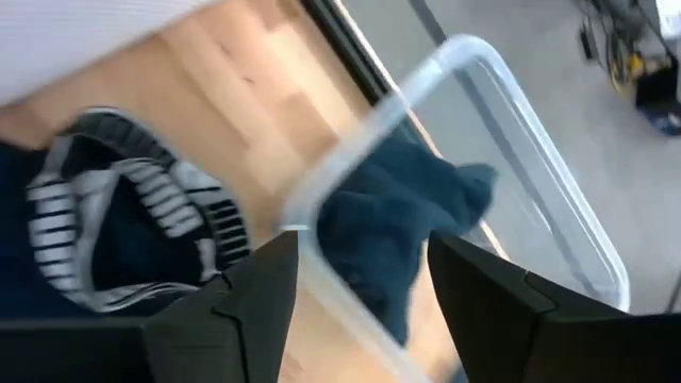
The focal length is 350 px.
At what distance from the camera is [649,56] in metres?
2.256

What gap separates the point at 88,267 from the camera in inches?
8.97

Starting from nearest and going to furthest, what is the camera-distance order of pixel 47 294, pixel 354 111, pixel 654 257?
pixel 47 294 < pixel 354 111 < pixel 654 257

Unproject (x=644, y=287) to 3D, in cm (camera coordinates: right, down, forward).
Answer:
(198.6, 62.0, 222.4)

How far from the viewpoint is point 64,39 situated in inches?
7.56

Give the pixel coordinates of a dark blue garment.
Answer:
[394, 213]

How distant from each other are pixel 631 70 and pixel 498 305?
313.3cm

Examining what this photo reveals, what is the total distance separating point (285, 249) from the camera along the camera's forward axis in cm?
9.1

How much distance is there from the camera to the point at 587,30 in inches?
85.92

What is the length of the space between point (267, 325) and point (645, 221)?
3035 millimetres

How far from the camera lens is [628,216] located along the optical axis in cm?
221.0

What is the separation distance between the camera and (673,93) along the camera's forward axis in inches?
88.32

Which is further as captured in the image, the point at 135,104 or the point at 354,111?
the point at 354,111

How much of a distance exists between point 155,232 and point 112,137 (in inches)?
2.77

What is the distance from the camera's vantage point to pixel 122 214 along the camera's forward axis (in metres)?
0.240

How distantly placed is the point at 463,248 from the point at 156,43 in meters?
0.282

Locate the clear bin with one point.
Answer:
[467,64]

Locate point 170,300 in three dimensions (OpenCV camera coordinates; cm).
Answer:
(-11.8, 7.6, 24.1)

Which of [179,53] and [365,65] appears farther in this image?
[365,65]
